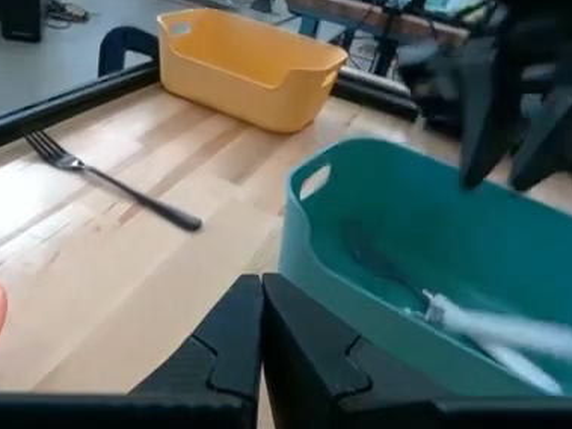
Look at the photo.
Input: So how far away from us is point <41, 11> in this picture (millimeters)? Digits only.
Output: 3177
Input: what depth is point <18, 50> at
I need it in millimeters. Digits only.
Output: 2994
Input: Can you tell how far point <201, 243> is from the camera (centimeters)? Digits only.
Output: 34.3
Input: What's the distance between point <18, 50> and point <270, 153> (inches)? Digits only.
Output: 126.3
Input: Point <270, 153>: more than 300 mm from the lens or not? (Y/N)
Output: Y.
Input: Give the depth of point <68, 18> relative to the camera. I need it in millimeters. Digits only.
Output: 3737
